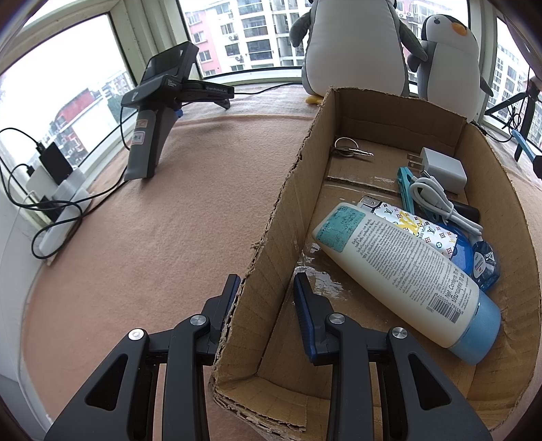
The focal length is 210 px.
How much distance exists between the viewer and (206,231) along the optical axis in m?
0.17

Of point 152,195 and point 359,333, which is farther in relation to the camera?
point 152,195

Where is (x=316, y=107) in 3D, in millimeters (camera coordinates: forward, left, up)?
(284, -70, 172)

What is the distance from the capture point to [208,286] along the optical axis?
0.460 feet

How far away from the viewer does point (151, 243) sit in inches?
6.74

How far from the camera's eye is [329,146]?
183 millimetres

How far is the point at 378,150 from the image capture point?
0.643ft

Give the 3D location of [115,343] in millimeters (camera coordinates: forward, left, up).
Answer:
(116, 128, -101)

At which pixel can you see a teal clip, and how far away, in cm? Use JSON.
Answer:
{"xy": [406, 188], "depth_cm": 14.3}

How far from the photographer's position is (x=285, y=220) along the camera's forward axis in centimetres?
10.0

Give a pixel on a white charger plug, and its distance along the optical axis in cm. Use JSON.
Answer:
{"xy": [442, 166], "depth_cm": 13.8}

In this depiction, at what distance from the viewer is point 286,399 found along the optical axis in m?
0.07

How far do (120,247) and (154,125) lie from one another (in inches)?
6.15

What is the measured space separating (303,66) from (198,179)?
24.9 centimetres

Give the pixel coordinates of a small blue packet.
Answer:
(485, 263)

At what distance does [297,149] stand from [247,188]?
74 millimetres

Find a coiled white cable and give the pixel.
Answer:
(439, 200)

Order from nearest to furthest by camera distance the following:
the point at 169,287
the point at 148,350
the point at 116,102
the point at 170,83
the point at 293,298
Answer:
1. the point at 148,350
2. the point at 293,298
3. the point at 169,287
4. the point at 170,83
5. the point at 116,102

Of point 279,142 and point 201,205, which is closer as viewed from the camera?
point 201,205

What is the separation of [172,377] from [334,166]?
0.631 feet

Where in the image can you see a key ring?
(347, 150)

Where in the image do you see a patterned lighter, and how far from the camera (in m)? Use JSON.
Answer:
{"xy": [412, 226], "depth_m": 0.118}

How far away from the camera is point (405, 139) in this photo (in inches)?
7.32
